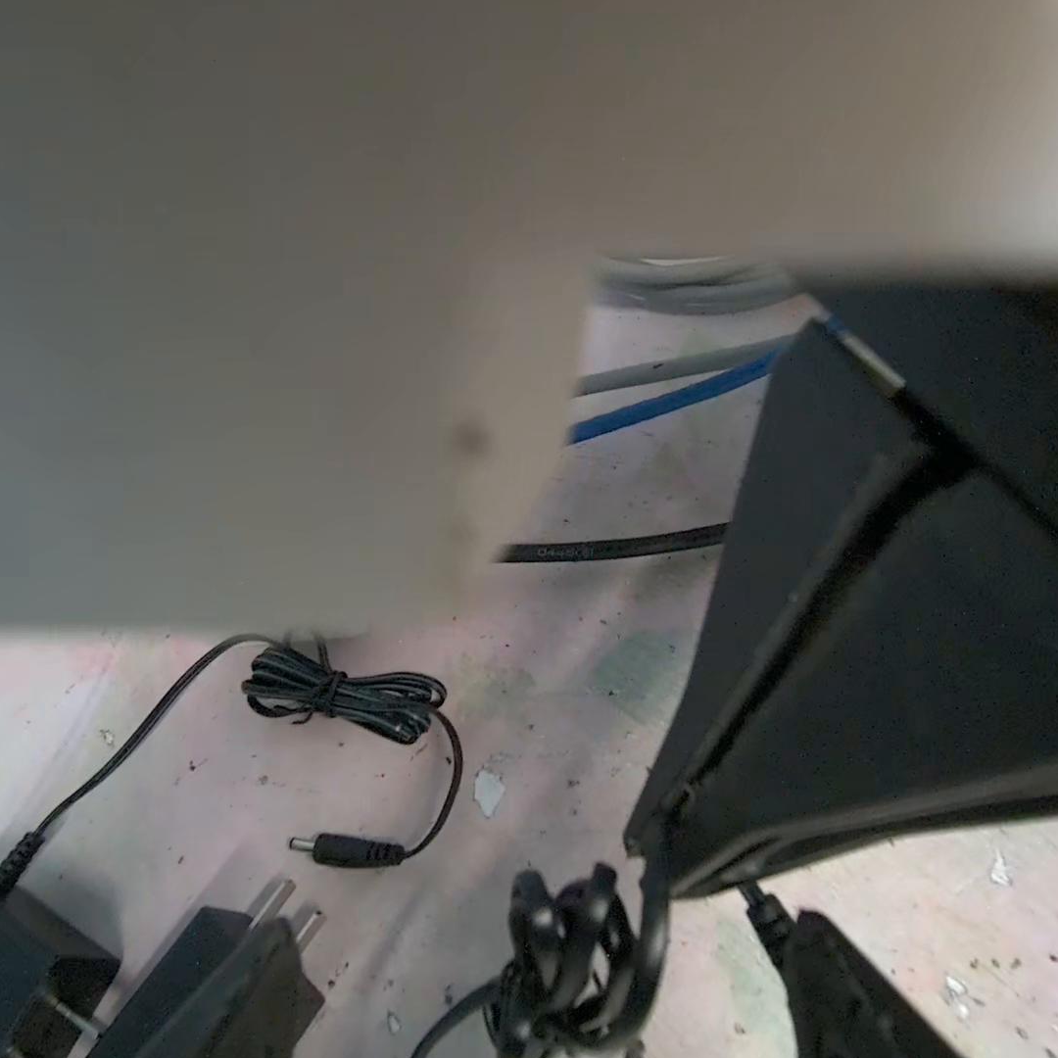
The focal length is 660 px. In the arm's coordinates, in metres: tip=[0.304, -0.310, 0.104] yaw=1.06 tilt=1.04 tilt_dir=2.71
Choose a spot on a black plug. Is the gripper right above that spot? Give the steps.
Black plug: at (343, 851)
Spot straight below the gripper: (531, 943)
Error right in the picture ≈ -0.067 m
Error up in the picture ≈ 0.030 m
Picture right, in the arm's axes = (cos(yaw), sin(yaw)) = (cos(1.06), sin(1.06)) = (0.489, 0.872)
Picture up, in the arm's axes = (-sin(yaw), cos(yaw)) = (-0.872, 0.489)
Move = error right × picture right + error up × picture up = -0.067 × (0.489, 0.872) + 0.030 × (-0.872, 0.489) = (-0.059, -0.044) m
New position = tip + move = (0.304, -0.310) + (-0.059, -0.044) = (0.245, -0.354) m
Distance to move = √((-0.059)² + (-0.044)²) = 0.074 m
Lined up (within 0.02 m)? 0.074 ≥ 0.02, so no
